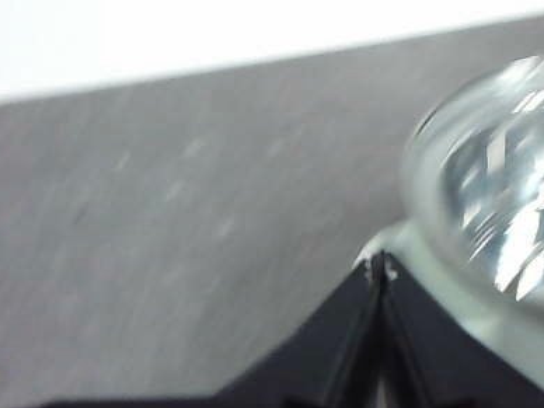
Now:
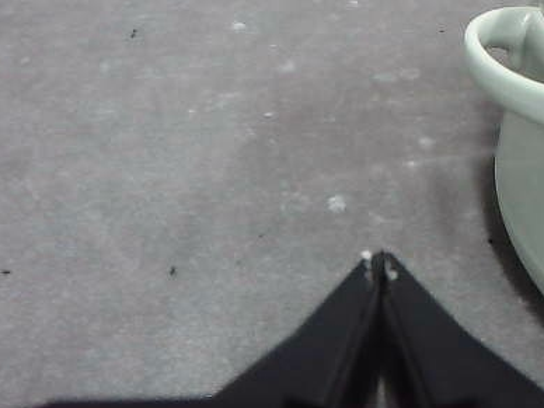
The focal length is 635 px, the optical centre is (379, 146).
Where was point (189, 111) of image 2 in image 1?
[140, 296]
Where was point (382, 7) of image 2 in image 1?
[301, 148]
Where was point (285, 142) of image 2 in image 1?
[231, 313]
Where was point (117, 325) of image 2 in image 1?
out of view
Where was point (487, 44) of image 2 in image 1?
hidden
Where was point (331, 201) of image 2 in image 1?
hidden
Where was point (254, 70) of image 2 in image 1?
[193, 240]
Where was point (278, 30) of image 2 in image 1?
[210, 190]
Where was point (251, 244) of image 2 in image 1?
out of view
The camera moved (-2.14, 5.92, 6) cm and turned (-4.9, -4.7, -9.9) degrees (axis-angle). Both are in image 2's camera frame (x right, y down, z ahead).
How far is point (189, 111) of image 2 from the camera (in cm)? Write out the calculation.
Same point in image 1: (140, 296)
Lens distortion: small
Corrected for the turn = (140, 296) rotated by (4.9, 4.7, 9.9) degrees = (184, 200)
Disparity in y = 200 - 111 = 89 px
Pixels from centre = 200 - 146 = 54 px
Depth = (focal length × move down - pixels from centre × move ahead) / disparity = (635 × 5.92 - 54 × 6) / 89 = (3759.2 - 324) / 89 = 3435.2 / 89 = 38.6 cm
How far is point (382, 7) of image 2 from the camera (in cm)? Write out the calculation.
Same point in image 1: (301, 148)
Lens distortion: small
Corrected for the turn = (301, 148) rotated by (4.9, 4.7, 9.9) degrees = (359, 85)
Disparity in y = 85 - 7 = 78 px
Pixels from centre = 85 - 146 = -61 px
Depth = (focal length × move down - pixels from centre × move ahead) / disparity = (635 × 5.92 - (-61) × 6) / 78 = (3759.2 - (-366)) / 78 = 4125.2 / 78 = 52.9 cm
